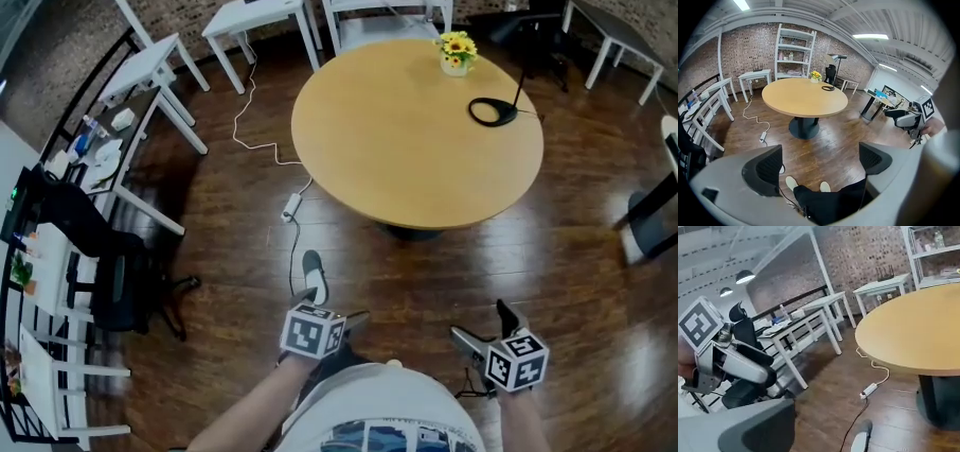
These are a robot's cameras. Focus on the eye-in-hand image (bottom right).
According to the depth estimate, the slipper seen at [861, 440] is 1.1 m from the camera.
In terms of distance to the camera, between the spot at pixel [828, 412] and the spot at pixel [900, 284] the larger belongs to the spot at pixel [900, 284].
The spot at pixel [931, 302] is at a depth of 0.8 m.
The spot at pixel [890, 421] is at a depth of 1.1 m.
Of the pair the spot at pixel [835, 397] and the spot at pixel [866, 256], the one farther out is the spot at pixel [866, 256].
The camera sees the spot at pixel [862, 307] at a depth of 2.8 m.
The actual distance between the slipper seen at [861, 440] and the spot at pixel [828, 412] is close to 0.6 m.
